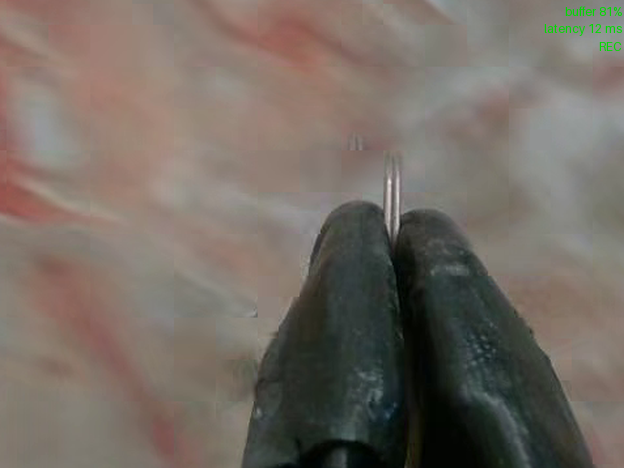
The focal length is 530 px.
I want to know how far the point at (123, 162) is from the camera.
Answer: The point at (123, 162) sits about 21.1 cm away.
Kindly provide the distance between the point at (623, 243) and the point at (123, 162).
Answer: approx 29.1 cm
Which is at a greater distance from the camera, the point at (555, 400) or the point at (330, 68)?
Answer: The point at (330, 68) is the farther one.
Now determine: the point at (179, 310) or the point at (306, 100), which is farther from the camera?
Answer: The point at (179, 310), it's more distant.
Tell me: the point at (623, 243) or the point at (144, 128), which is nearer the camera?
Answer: The point at (144, 128), it seems.
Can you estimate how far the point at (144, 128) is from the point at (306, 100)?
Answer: Close to 6.5 cm.
